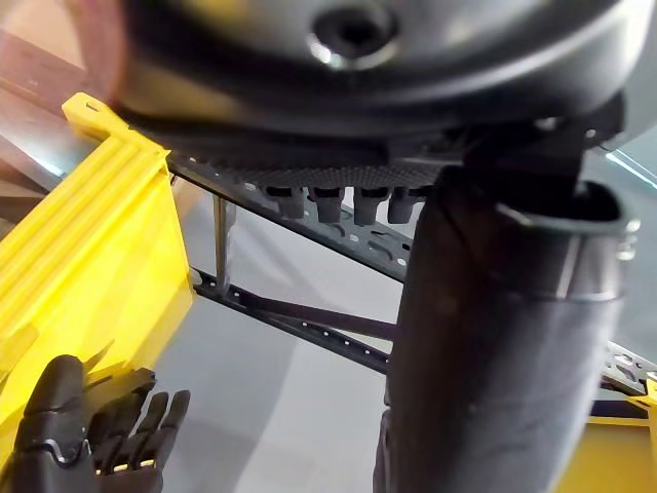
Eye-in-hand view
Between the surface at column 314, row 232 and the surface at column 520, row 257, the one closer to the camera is the surface at column 520, row 257.
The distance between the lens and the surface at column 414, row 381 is 6 cm.
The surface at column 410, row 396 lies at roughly 6 cm from the camera.
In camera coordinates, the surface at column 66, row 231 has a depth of 23 cm.
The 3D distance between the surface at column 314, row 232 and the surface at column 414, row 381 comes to 27 cm.
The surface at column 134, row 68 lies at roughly 4 cm from the camera.
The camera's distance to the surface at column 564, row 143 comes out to 5 cm.
